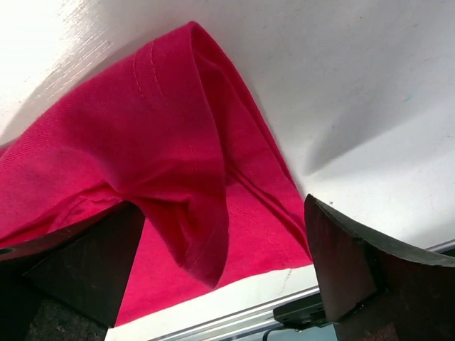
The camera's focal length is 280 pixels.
Distance from the claw tips to the red cloth at <165, 133> is estimated at 2.1 in.
